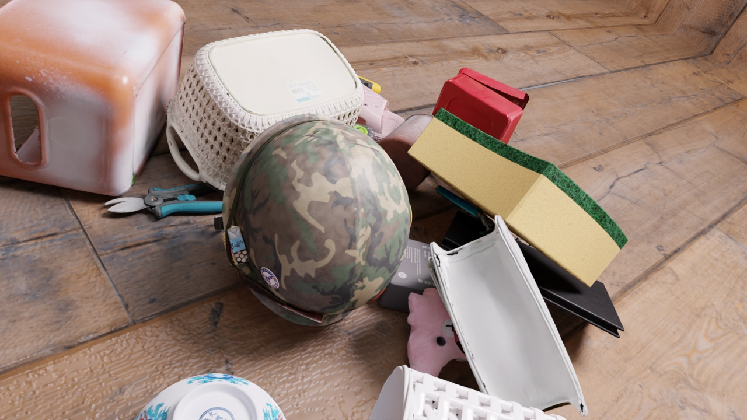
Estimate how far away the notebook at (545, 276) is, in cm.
71.1
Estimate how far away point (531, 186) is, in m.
0.653
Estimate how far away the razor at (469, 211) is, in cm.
76.0
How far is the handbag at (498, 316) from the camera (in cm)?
54.7
